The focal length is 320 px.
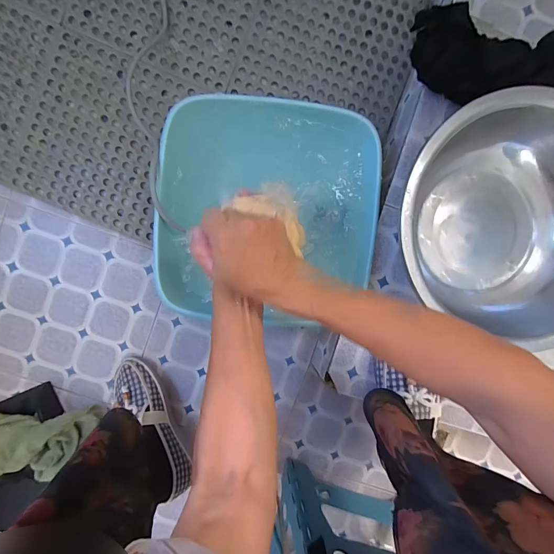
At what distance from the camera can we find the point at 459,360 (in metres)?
0.267

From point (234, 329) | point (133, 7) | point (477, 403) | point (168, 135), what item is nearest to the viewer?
point (477, 403)

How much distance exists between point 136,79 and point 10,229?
1.135 ft

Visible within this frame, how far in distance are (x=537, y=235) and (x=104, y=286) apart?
0.729 metres

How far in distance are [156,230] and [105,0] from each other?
0.431m

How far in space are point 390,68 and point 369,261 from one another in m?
0.368

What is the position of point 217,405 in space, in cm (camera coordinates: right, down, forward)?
(-5.8, 12.4, 30.5)

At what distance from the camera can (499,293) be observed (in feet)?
1.678

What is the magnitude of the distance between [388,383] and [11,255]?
671 millimetres

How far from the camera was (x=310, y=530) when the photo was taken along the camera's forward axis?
48.9 centimetres

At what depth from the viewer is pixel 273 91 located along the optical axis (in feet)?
1.898

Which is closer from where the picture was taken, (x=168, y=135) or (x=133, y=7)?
(x=168, y=135)

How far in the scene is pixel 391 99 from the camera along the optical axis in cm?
59.4

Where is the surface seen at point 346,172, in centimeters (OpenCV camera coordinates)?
(10.6, -15.9, 49.8)

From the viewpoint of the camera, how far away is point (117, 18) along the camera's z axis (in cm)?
55.6

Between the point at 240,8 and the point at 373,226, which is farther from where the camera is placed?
the point at 240,8

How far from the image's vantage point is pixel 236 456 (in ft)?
0.951

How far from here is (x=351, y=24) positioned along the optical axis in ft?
1.896

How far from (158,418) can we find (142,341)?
0.141 m

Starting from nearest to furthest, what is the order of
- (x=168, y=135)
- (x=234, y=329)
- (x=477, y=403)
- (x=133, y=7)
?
(x=477, y=403)
(x=234, y=329)
(x=168, y=135)
(x=133, y=7)

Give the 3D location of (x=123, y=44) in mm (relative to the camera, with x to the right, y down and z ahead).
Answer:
(-266, -399, 557)

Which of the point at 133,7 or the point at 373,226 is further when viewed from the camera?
the point at 133,7

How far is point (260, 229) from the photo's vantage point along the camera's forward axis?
1.047ft
